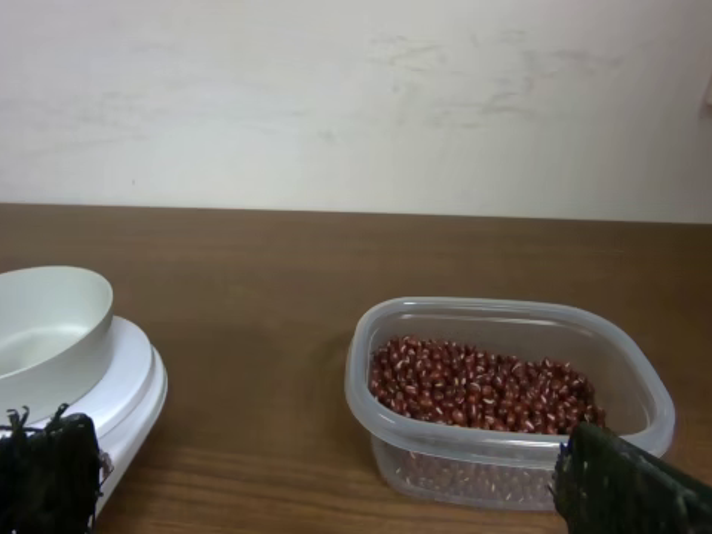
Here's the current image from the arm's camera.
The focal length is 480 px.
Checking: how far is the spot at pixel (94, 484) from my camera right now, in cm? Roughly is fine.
9 centimetres
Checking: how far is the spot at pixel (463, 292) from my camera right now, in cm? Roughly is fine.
46 centimetres
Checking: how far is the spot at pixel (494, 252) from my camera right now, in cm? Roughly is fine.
54 centimetres
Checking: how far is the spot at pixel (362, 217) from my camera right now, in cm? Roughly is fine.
62 centimetres
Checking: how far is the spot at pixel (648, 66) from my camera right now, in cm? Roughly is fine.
53 centimetres
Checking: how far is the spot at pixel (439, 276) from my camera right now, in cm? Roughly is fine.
49 centimetres
